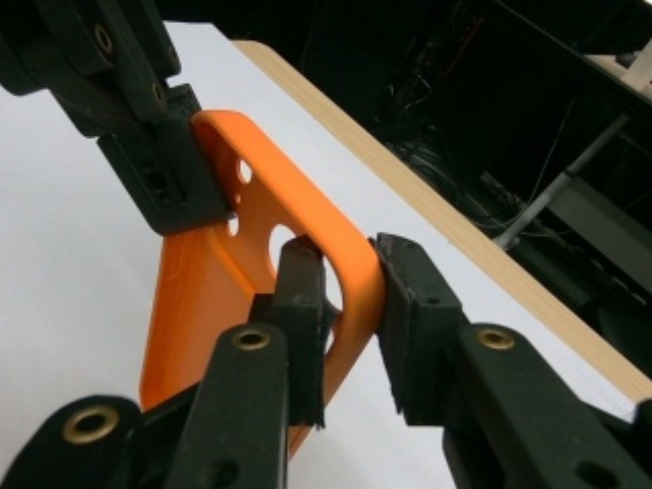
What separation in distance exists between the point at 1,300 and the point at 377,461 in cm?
21.8

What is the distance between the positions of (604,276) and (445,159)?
834mm

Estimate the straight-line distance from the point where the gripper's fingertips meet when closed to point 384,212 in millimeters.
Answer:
311

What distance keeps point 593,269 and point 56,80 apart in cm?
219.0

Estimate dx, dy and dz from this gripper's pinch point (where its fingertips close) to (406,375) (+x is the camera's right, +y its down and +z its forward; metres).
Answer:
(0.009, 0.016, -0.038)

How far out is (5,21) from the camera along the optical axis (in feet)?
0.226

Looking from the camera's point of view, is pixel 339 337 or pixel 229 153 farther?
pixel 229 153

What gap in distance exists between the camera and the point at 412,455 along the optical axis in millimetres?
258

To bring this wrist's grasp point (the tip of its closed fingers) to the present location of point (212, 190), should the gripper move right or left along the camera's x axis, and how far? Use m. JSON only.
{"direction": "left", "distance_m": 0.035}

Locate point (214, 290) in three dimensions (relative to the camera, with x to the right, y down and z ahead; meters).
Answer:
(-0.034, 0.014, 0.133)

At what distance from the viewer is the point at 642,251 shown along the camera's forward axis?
4.701 feet

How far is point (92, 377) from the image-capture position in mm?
214

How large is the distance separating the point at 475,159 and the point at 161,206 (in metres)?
1.736

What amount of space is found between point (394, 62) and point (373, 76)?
84mm

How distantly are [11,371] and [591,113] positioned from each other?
1.766 m

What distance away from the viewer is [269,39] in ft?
4.877

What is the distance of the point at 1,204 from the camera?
0.842 ft

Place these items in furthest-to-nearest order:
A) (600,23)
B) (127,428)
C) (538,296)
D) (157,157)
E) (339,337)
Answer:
(600,23) > (538,296) > (157,157) > (339,337) > (127,428)

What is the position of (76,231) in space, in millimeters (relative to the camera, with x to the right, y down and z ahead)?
(-154, -8, 267)

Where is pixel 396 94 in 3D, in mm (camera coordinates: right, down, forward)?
(288, -619, 1838)

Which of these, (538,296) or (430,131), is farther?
(430,131)

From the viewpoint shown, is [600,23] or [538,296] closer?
[538,296]

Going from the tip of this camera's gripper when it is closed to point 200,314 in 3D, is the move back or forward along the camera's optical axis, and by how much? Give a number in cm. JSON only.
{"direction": "forward", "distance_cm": 3.6}

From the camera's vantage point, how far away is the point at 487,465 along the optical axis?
0.063 meters

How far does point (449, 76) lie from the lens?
76.34 inches

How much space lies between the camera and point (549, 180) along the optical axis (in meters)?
1.694

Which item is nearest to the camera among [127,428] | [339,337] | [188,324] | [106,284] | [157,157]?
[127,428]
